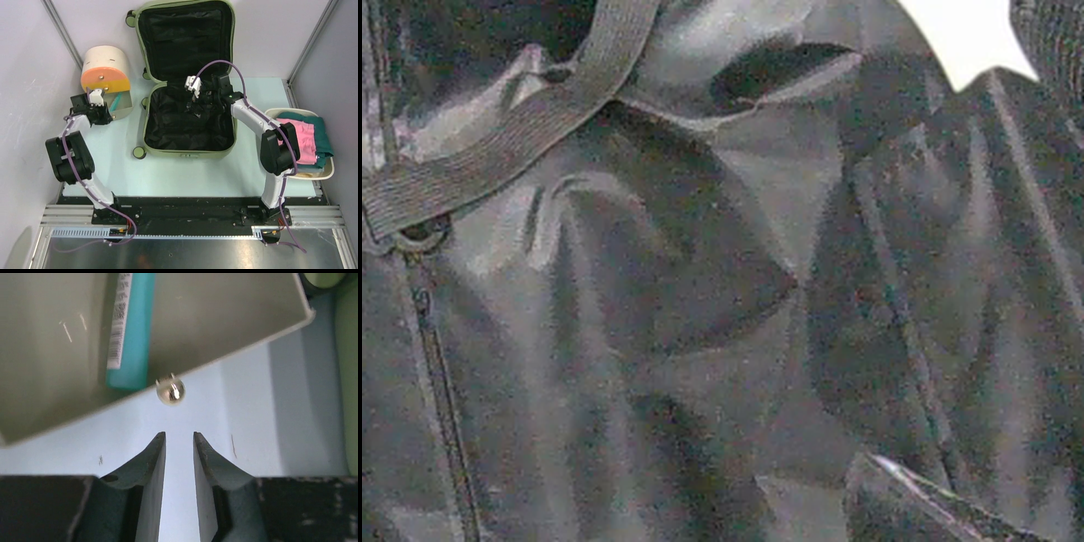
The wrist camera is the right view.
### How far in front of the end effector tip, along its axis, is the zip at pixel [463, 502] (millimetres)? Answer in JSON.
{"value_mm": 82}

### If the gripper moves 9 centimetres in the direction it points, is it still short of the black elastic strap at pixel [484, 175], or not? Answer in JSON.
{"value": true}

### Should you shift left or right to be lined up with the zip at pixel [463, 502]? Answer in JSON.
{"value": "left"}

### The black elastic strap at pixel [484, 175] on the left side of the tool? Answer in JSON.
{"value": true}

